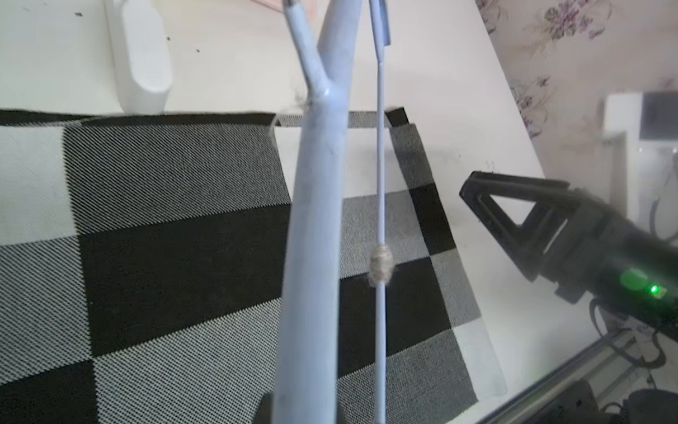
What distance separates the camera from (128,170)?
0.871ft

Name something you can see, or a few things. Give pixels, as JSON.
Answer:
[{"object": "pale blue hanger", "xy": [311, 240]}]

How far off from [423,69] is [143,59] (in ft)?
1.384

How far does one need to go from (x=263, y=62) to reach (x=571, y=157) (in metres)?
0.640

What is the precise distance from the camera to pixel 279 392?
0.064 meters

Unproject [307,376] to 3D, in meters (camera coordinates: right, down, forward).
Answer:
(-0.006, 0.026, 0.063)

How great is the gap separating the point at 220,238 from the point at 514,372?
15.54 inches

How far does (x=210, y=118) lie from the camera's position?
0.324m

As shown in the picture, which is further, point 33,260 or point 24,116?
point 24,116

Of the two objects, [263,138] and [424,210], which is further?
[424,210]

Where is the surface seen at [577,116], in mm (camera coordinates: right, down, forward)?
(440, -170, 747)

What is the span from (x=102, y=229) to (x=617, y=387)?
72.5cm

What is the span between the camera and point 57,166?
9.31 inches

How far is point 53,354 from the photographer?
0.698 feet

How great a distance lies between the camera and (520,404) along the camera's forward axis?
477 millimetres

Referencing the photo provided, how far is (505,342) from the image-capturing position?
0.495m

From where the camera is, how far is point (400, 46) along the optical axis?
1.815 ft

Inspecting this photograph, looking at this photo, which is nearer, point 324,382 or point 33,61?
point 324,382
